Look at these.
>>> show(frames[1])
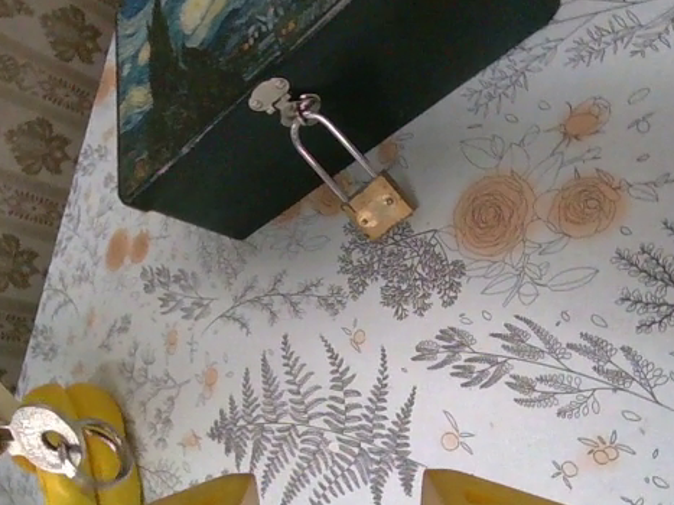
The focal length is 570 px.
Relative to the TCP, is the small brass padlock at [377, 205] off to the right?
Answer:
Yep
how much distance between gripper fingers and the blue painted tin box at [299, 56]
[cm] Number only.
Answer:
20.8
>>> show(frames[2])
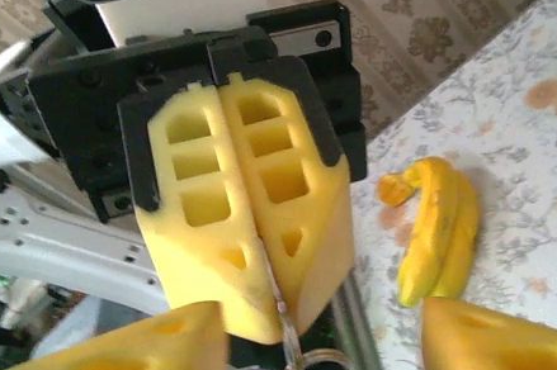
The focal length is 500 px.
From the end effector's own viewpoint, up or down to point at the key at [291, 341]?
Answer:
down
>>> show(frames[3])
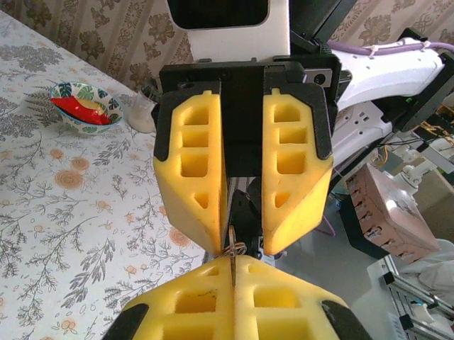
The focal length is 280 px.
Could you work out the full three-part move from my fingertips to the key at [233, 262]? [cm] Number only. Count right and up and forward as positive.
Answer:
(-0.1, +0.9, -0.5)
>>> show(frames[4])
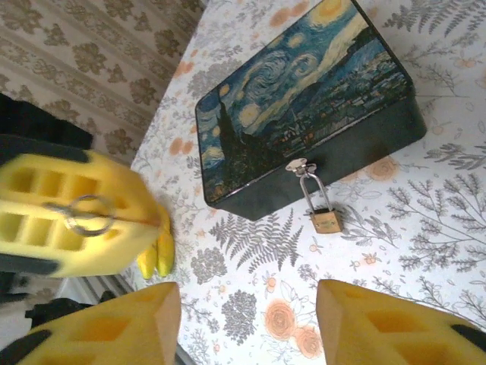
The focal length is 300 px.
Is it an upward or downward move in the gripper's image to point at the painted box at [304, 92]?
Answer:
up
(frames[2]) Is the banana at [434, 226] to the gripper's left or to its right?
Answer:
right
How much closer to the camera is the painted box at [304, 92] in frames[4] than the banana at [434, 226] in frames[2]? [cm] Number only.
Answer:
10.1
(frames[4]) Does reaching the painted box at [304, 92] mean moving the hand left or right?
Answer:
right
